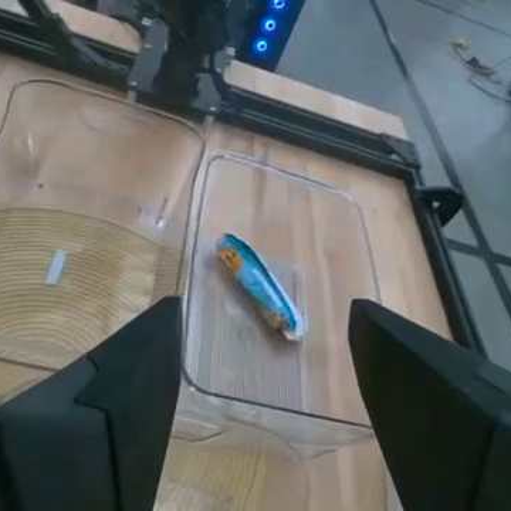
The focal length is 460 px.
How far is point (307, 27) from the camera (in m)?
3.344
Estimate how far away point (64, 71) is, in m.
0.601
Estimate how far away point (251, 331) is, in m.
0.430
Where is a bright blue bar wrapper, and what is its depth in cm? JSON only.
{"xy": [239, 256], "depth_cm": 44.5}
